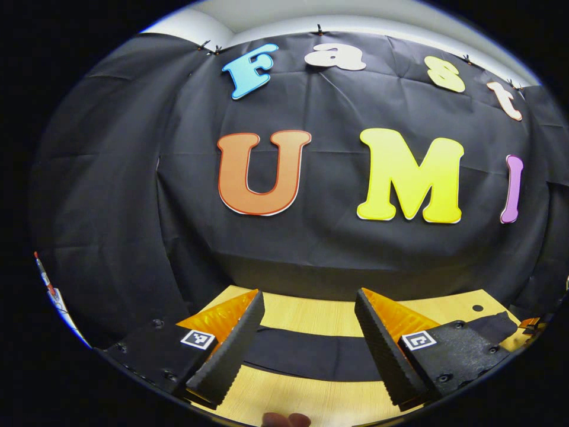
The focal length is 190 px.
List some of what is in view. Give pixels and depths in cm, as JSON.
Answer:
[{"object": "table", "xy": [316, 317], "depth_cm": 50.1}]

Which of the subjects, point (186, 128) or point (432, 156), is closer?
point (432, 156)

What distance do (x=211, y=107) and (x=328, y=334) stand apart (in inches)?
37.94

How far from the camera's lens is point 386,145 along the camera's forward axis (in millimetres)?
430

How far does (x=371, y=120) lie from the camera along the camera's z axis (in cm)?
43.9

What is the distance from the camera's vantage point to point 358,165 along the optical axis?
46.3 cm

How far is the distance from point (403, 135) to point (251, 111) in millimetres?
501

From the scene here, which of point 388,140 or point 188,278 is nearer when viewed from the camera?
point 388,140

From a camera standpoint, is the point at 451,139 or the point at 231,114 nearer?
the point at 451,139

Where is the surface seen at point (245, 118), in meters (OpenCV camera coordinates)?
(-0.147, -0.366, 0.572)

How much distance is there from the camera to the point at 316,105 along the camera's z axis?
1.640 ft

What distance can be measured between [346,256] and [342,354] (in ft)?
1.006

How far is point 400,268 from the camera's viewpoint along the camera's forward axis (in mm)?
450

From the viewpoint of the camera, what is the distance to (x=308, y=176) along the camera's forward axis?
503mm

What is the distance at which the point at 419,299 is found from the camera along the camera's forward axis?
46.6 cm

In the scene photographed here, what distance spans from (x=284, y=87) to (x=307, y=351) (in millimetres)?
905

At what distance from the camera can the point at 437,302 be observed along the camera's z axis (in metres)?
0.431

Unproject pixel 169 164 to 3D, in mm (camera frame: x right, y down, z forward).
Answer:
(-445, -206, 603)
